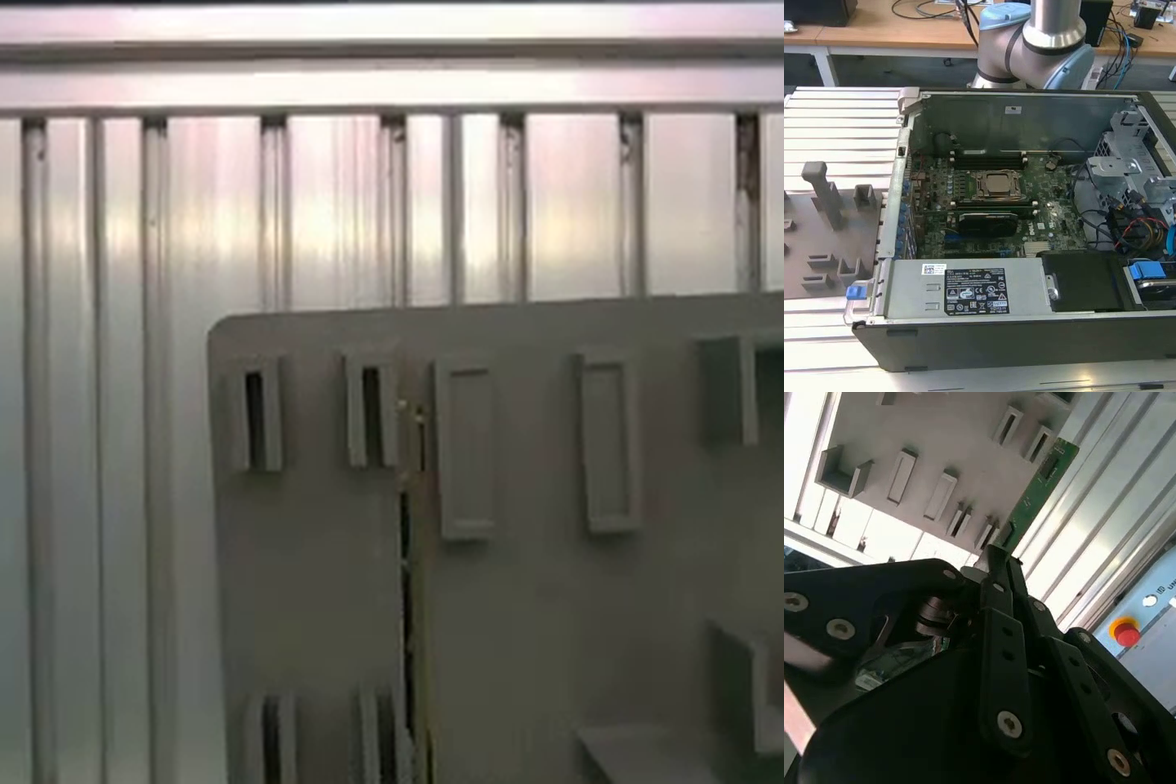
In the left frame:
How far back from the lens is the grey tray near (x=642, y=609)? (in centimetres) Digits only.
38.4
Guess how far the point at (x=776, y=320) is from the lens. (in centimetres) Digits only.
38.5
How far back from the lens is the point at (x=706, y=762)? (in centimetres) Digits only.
38.5
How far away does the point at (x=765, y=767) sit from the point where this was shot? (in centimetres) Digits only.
38.7
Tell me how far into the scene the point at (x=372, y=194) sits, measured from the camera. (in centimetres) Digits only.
38.7
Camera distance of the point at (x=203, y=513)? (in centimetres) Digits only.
38.4
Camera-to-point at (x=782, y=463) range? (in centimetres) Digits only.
38.6
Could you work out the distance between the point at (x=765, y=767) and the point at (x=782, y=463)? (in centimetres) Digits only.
10.1
